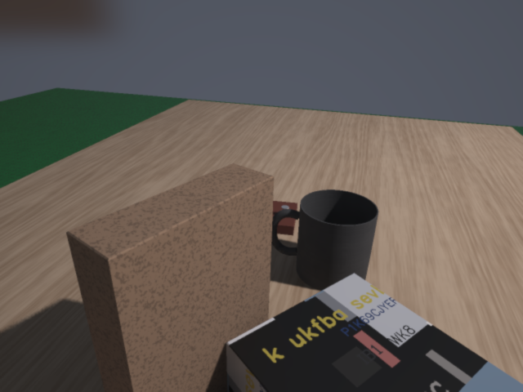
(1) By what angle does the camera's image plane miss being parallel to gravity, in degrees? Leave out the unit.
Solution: 26
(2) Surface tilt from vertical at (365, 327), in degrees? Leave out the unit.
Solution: 90
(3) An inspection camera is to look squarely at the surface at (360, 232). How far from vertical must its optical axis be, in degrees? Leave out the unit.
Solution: 90
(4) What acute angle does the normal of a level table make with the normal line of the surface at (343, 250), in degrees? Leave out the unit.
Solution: 90
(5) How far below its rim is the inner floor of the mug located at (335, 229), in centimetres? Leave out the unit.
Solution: 9
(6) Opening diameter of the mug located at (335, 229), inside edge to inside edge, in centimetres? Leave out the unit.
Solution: 8
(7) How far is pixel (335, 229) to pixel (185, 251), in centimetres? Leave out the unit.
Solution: 21
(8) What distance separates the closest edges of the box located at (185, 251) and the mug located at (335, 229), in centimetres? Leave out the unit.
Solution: 11
